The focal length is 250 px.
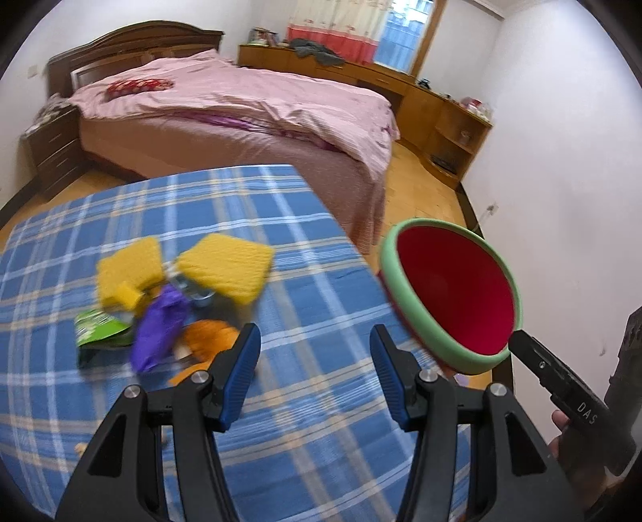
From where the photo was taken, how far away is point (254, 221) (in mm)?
293

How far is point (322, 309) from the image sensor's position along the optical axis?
0.233m

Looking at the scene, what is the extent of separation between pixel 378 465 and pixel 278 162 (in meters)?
0.818

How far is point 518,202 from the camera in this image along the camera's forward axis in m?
1.094

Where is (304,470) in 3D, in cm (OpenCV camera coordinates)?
(-1.0, 15.0, 13.4)

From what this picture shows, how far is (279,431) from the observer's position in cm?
15.2

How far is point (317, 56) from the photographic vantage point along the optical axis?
2.173 metres

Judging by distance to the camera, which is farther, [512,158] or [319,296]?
[512,158]

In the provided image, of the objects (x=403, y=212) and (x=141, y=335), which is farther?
(x=403, y=212)

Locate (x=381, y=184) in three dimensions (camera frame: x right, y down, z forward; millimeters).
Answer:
(210, -267, 768)

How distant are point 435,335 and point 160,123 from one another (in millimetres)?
1154

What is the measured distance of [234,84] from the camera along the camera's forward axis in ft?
3.618

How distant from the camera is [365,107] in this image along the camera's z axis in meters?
1.135

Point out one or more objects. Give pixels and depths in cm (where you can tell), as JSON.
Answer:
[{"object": "green packet", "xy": [98, 327]}, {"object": "purple wrapper", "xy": [161, 329], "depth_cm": 15.1}, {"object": "white wall", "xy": [570, 201]}, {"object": "pink-covered bed", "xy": [249, 109], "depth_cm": 73.0}, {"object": "orange scrap", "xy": [209, 337], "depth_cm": 16.5}, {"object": "blue plaid table", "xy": [225, 209], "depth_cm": 29.6}]

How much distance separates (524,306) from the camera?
855 mm

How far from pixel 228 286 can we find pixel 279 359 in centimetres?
7.2

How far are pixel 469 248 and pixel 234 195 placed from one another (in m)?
0.381

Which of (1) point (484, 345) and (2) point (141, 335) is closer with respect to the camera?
(2) point (141, 335)
